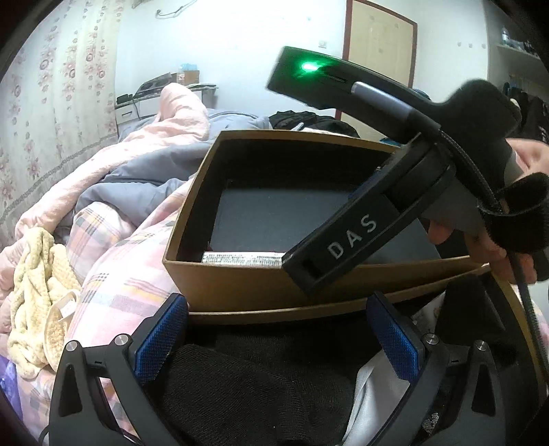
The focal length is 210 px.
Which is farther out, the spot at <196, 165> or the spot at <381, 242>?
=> The spot at <196, 165>.
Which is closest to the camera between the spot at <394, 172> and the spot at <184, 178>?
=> The spot at <394, 172>.
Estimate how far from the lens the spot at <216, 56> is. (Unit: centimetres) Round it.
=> Around 144 cm.
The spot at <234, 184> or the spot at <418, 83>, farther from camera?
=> The spot at <418, 83>.
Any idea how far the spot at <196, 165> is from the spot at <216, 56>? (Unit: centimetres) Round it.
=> Around 194 cm.
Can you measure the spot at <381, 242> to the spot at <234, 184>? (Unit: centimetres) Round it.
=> Around 25 cm.
